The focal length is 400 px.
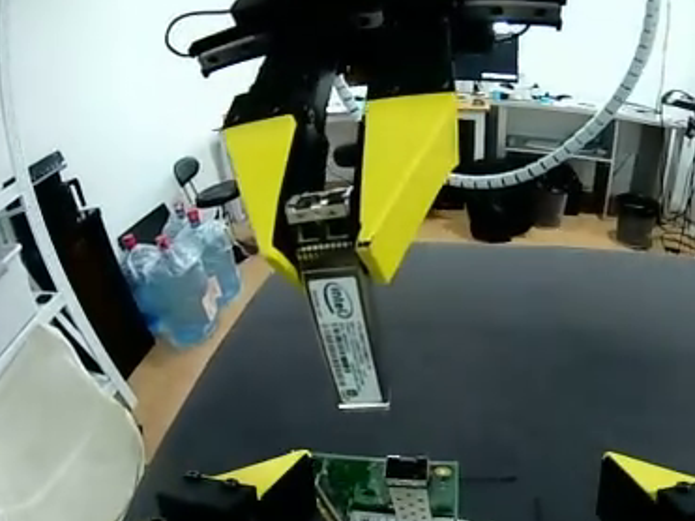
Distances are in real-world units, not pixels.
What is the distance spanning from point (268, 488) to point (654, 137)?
2.778 metres

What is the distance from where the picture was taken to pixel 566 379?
313mm

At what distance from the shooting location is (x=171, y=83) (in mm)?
2158

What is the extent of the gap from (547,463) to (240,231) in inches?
104.35

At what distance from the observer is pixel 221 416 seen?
35.4 cm

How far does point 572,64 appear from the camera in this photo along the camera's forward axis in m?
2.111

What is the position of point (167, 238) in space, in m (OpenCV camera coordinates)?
(-0.829, -0.118, 1.669)

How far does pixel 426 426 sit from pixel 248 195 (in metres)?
0.280

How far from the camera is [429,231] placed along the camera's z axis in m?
2.303

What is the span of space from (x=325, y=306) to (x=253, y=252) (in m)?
2.425

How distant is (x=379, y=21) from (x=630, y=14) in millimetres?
2894

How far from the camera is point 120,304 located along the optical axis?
5.284 feet

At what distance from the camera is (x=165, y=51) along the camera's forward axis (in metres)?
2.040

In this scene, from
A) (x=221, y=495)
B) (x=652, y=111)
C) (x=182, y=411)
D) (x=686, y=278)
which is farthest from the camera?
(x=652, y=111)

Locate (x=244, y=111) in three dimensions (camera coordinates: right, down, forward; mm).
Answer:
(-31, -41, 103)

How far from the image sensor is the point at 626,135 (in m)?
2.036

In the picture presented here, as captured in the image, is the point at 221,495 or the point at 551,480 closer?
the point at 221,495

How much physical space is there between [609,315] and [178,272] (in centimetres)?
161.2

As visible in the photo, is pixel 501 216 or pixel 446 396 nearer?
pixel 446 396

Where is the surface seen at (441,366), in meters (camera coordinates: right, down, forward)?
(0.089, 0.102, 0.363)

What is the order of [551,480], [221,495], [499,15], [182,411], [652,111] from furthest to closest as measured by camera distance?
[652,111], [182,411], [551,480], [499,15], [221,495]

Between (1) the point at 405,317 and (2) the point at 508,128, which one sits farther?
(2) the point at 508,128

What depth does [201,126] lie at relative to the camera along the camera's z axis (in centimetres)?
249.1
